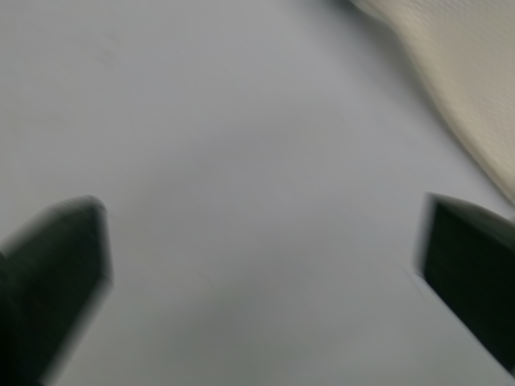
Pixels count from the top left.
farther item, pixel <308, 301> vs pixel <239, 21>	Pixel <239, 21>.
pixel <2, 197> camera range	17.4 cm.
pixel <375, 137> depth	17.8 cm.
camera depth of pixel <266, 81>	20.3 cm.
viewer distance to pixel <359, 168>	17.0 cm.
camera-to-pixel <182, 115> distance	19.4 cm.
